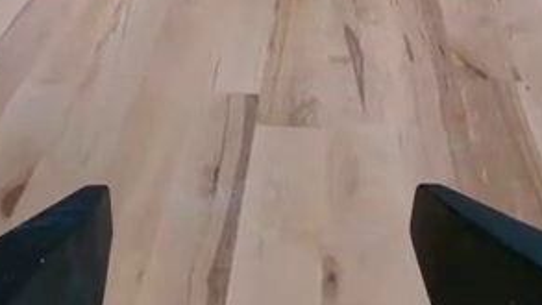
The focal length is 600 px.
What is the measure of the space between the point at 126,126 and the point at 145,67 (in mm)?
64

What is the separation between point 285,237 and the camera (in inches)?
12.83

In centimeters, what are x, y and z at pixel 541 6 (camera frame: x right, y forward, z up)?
(21.3, 49.0, 11.7)

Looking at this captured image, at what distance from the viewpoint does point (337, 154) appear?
371 millimetres

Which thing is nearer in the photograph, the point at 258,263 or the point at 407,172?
the point at 258,263

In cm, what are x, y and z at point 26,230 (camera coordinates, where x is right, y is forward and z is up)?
(-3.5, 8.4, -1.1)

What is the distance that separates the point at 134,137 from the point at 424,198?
296 mm

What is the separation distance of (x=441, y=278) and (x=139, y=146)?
0.973ft

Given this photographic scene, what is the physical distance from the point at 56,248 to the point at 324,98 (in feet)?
1.121

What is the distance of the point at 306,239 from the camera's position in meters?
0.326

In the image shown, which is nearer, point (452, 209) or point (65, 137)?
point (452, 209)

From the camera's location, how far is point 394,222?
33.4 cm

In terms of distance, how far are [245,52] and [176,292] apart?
20.8 cm

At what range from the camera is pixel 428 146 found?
0.377 metres

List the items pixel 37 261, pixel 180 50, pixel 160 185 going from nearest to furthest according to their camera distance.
1. pixel 37 261
2. pixel 160 185
3. pixel 180 50

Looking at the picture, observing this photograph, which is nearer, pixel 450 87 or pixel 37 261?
pixel 37 261

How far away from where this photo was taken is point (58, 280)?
7.7 cm

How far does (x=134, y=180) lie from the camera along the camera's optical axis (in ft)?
1.163

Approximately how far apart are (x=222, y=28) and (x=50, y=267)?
0.413 m

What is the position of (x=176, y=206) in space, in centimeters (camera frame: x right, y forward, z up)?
(-5.5, 34.1, -3.0)

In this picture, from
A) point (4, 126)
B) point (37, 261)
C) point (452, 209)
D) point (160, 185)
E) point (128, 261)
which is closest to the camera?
point (37, 261)

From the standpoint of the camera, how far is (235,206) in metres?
0.341

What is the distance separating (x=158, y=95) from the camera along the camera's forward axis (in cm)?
41.3
